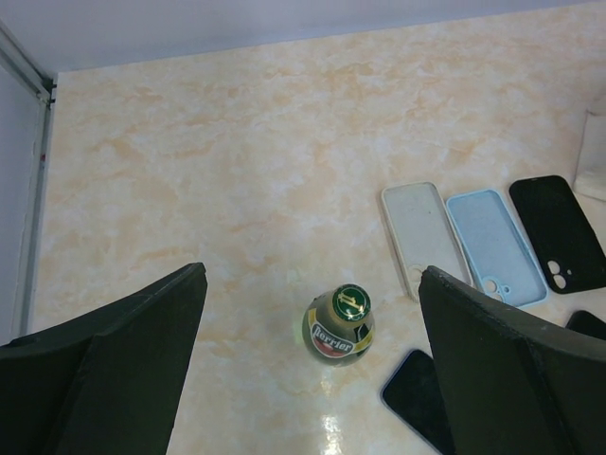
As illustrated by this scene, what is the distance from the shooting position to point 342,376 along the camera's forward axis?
1.297ft

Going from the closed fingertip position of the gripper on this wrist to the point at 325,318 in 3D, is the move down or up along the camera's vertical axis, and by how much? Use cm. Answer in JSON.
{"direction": "down", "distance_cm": 4.9}

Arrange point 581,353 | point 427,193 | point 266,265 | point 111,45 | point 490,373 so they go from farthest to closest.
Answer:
1. point 111,45
2. point 427,193
3. point 266,265
4. point 490,373
5. point 581,353

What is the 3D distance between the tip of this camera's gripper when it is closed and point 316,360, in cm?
28.2

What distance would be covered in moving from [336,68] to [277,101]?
0.109m

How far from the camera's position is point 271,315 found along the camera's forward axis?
1.383 feet

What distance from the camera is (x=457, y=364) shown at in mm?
109

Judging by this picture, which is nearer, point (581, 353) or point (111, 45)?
point (581, 353)

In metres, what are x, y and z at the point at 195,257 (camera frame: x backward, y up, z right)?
(-0.449, -0.035, -0.136)

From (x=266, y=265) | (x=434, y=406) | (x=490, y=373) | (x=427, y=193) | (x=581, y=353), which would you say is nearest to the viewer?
(x=581, y=353)

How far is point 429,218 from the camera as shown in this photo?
0.465 meters

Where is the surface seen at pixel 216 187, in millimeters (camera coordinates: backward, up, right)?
(-486, 54, -120)

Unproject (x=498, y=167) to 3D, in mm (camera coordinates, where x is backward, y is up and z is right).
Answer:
(-497, 82, 258)

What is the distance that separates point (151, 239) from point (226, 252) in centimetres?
9.8

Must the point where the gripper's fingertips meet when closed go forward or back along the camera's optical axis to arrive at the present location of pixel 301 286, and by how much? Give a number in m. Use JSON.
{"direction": "forward", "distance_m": 0.285}

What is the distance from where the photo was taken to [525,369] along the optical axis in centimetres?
7.4

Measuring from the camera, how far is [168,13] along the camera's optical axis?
0.526 metres

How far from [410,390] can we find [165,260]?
31.6 cm

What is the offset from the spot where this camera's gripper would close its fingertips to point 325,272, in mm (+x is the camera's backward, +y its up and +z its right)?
(-292, -34, 20)

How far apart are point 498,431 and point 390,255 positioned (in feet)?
1.205

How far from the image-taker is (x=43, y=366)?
0.061 metres

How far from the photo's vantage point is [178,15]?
1.746 feet

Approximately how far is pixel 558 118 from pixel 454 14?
0.242m

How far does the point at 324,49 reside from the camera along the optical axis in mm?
583

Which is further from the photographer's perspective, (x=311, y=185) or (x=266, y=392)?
(x=311, y=185)

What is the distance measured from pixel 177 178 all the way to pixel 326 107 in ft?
0.763

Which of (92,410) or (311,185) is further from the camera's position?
(311,185)
